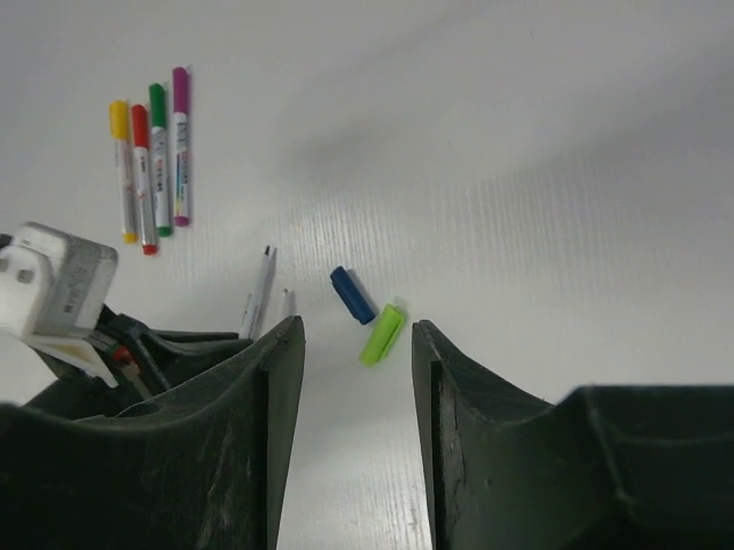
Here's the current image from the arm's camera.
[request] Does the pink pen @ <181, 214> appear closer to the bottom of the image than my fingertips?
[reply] No.
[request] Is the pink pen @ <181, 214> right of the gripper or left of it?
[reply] The pink pen @ <181, 214> lies to the gripper's left.
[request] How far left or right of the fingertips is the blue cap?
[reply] I need to move sideways to line up with the blue cap, and the move is 17 mm left.
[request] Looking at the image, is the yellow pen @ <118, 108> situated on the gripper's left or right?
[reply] With the gripper as reference, the yellow pen @ <118, 108> sits to the left.
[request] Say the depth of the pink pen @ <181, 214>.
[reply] The picture puts the pink pen @ <181, 214> at a depth of 379 mm.
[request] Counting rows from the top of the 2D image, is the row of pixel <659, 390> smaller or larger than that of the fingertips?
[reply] The row number is larger for pixel <659, 390>.
